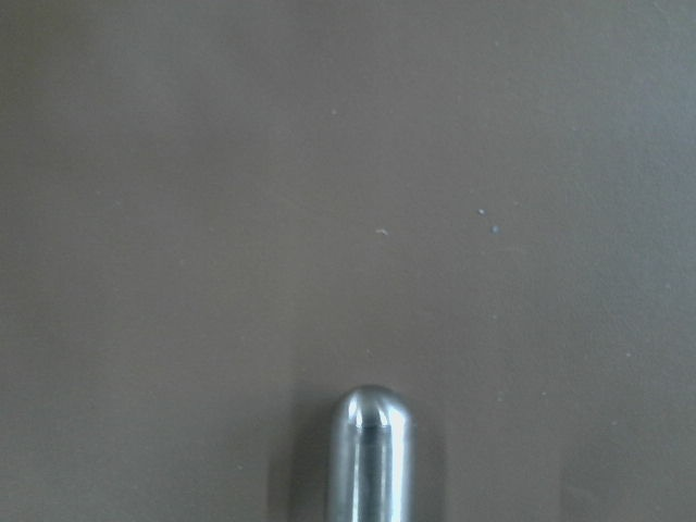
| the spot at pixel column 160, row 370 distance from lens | 6 in. |
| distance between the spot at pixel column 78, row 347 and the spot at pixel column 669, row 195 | 8 in. |
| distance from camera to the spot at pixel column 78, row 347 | 6 in. |
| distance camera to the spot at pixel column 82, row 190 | 6 in. |
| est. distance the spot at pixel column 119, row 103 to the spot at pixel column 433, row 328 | 5 in. |
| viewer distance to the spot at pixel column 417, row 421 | 6 in. |
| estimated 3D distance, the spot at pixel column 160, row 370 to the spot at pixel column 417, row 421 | 3 in. |
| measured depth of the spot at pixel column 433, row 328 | 6 in. |
